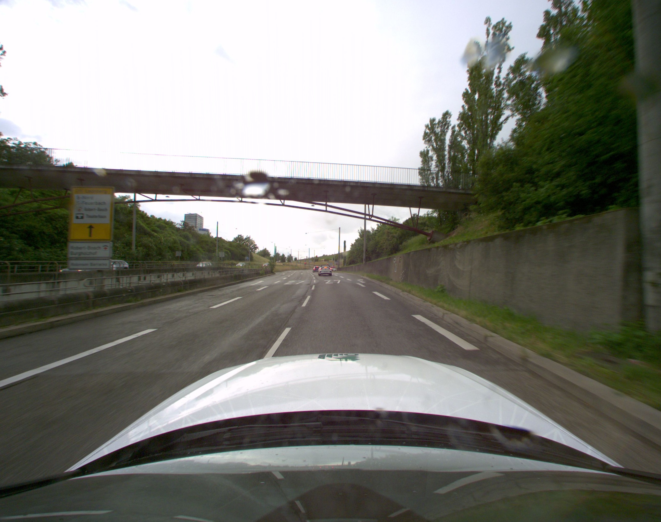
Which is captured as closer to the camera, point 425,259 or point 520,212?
point 520,212

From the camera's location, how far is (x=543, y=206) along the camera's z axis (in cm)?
746

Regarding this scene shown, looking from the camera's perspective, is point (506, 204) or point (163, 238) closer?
point (506, 204)

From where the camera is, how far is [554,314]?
191 inches

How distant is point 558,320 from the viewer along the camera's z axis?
4.75m

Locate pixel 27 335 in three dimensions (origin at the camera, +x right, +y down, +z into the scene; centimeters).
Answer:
(-731, 179, 588)

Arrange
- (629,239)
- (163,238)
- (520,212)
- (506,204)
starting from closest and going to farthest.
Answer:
(629,239) < (520,212) < (506,204) < (163,238)

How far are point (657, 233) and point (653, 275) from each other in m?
0.58

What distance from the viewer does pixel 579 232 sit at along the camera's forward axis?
177 inches

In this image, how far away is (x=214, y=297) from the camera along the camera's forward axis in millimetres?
12070

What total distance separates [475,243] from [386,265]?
1468 cm

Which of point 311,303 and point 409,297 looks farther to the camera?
point 409,297

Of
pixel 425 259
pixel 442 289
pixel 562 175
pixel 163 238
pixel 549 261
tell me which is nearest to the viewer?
pixel 549 261

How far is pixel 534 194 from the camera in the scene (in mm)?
6808

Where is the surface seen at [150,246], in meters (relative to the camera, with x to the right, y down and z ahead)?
(-27.52, -1.98, 36.75)

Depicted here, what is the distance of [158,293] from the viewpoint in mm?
11491

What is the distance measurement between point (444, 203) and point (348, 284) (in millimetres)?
10126

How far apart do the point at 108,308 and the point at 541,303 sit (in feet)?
41.0

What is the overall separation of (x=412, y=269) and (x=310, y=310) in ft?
28.5

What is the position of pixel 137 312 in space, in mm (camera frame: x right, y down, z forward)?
(-6722, 1785, 8407)

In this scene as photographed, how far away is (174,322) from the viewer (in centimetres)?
677

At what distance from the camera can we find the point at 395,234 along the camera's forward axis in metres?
27.3

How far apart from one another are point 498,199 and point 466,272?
379cm
